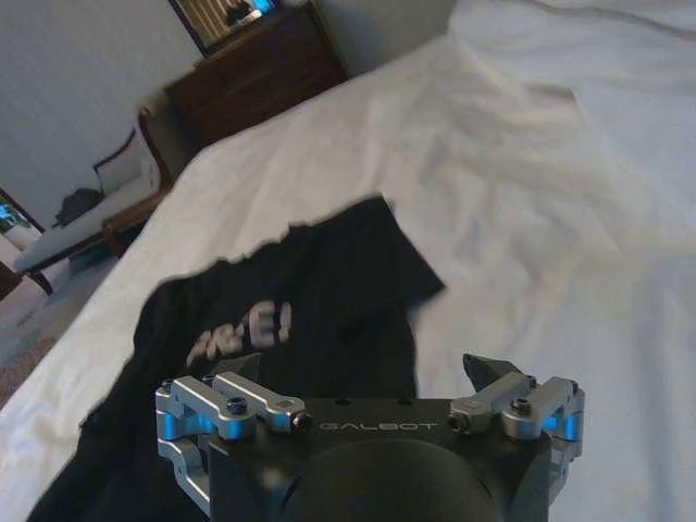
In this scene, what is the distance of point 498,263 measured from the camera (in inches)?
17.77

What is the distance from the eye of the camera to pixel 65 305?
3.197 meters

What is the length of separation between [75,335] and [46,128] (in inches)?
139.94

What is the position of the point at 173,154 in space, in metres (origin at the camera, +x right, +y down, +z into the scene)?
(-1.226, -0.794, 3.058)

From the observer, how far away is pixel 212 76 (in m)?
2.850

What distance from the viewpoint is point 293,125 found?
1328 mm

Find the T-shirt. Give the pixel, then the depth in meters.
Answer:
[294, 315], 0.554 meters

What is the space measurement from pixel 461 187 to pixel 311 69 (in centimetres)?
255.4

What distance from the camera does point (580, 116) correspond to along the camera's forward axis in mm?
592

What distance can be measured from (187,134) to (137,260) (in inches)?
99.35

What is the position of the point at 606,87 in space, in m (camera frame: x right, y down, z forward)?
(0.305, -0.207, 0.490)

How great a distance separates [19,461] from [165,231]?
64.1cm

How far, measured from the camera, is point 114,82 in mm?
3306

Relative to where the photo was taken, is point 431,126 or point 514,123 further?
point 431,126

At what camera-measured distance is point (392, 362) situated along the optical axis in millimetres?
417

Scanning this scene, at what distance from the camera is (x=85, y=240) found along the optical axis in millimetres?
3305

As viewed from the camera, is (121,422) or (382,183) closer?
(121,422)

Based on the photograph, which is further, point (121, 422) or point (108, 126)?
point (108, 126)
